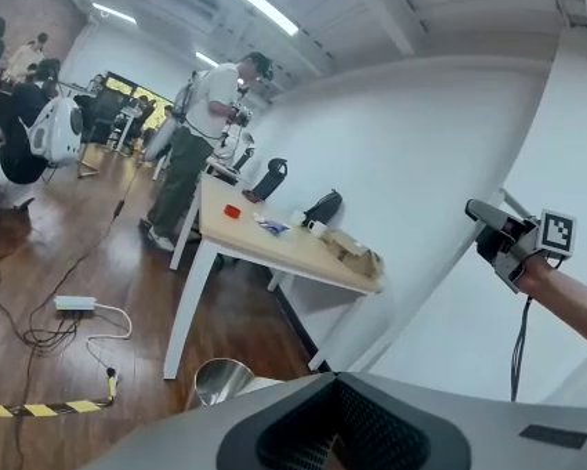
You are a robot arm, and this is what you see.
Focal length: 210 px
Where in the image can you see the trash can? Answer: (221, 382)
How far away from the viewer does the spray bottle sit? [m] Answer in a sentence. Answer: I can't answer that: there isn't a spray bottle in the photo.
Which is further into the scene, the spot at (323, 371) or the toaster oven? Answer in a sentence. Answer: I don't see a toaster oven.
